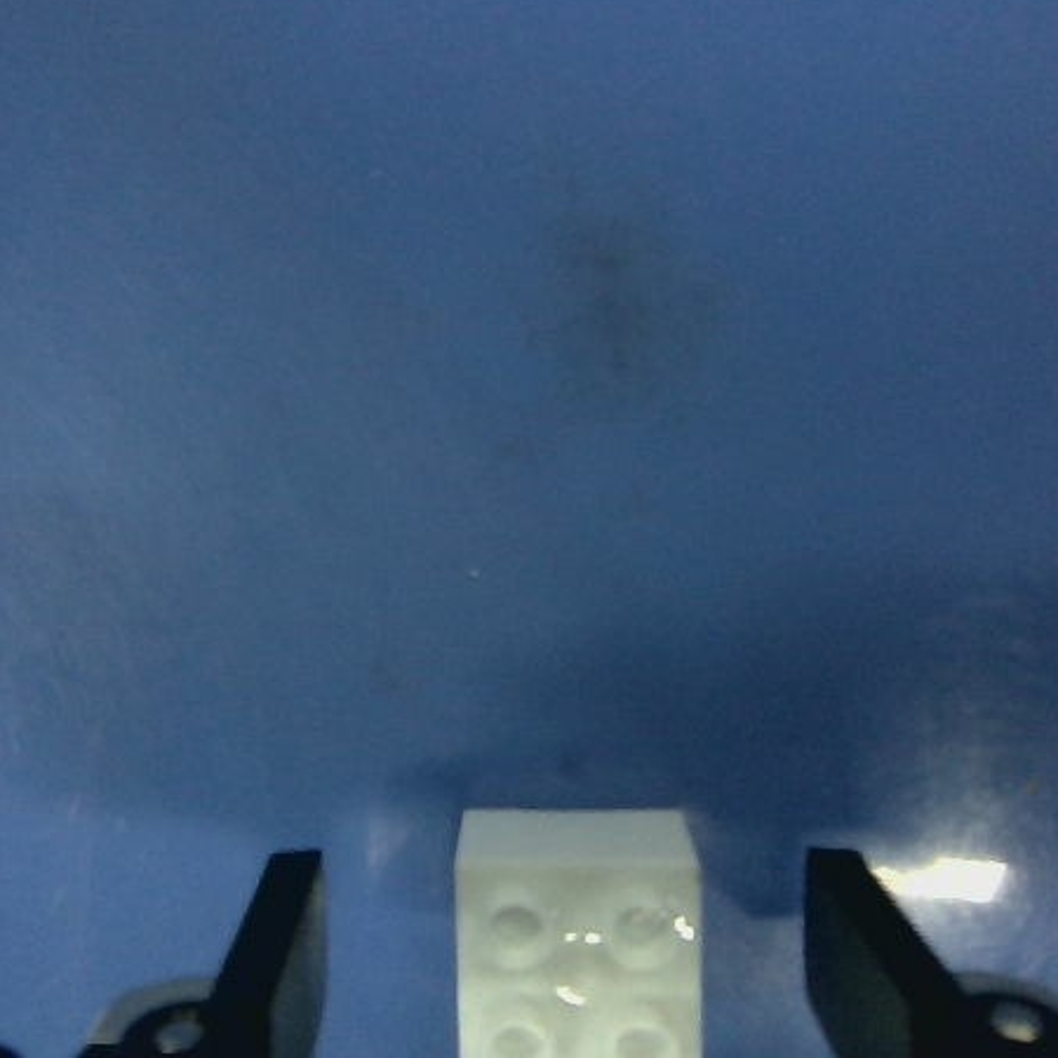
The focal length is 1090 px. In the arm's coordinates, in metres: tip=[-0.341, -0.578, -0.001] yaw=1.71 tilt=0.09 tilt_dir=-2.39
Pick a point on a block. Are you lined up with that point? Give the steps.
Block: at (579, 904)
Going straight down, the gripper lands at: (572, 889)
Gap right in the picture ≈ 0.002 m
Gap up in the picture ≈ 0.004 m
Picture right, in the arm's axes = (cos(yaw), sin(yaw)) = (cos(1.71), sin(1.71)) = (-0.139, 0.990)
Picture up, in the arm's axes = (-sin(yaw), cos(yaw)) = (-0.990, -0.139)
Move = gap right × picture right + gap up × picture up = 0.002 × (-0.139, 0.990) + 0.004 × (-0.990, -0.139) = (-0.004, 0.001) m
New position = tip + move = (-0.341, -0.578) + (-0.004, 0.001) = (-0.345, -0.577) m
Length of the move = √((-0.004)² + 0.001²) = 0.004 m
Lined up (within 0.02 m)? 0.004 < 0.02, so yes
